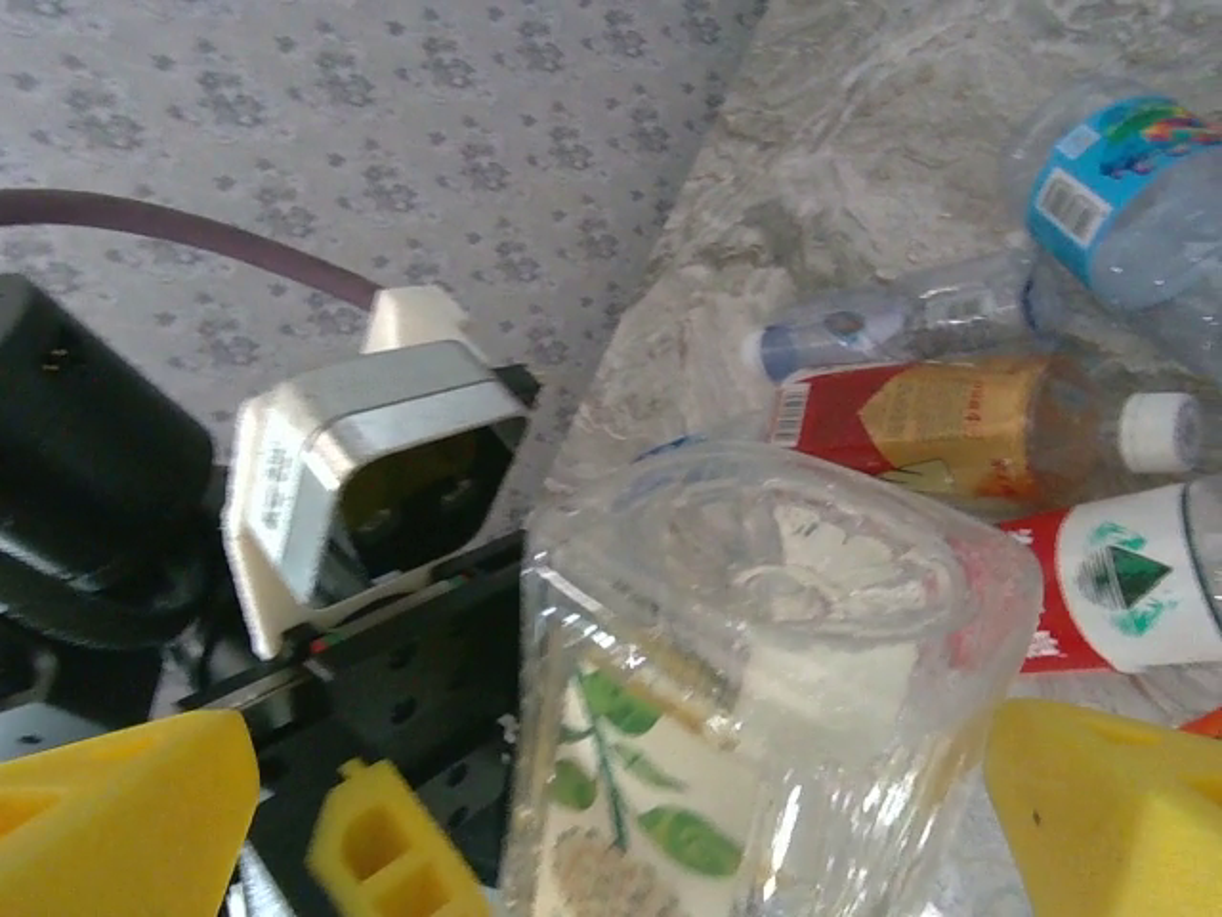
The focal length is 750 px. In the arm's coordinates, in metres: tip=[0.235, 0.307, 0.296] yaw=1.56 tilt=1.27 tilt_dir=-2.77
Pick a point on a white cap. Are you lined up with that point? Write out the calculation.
White cap: at (1159, 421)
Spot straight below the gripper: right of the picture
Offset right in the picture ≈ 0.039 m (measured in the arm's xy plane; from this camera angle, the point appears left of the landing spot)
Offset up in the picture ≈ 0.143 m
Picture right, in the arm's axes = (cos(yaw), sin(yaw)) = (cos(1.56), sin(1.56)) = (0.011, 1.000)
Picture up, in the arm's axes = (-sin(yaw), cos(yaw)) = (-1.000, 0.011)
Move = offset right · picture right + offset up · picture up = 0.039 · (0.011, 1.000) + 0.143 · (-1.000, 0.011) = (-0.143, 0.041) m
Goal = tip + move = (0.235, 0.307) + (-0.143, 0.041) = (0.092, 0.348) m
Distance to move = √((-0.143)² + 0.041²) = 0.149 m
Lined up (within 0.02 m)? 0.149 ≥ 0.02, so no
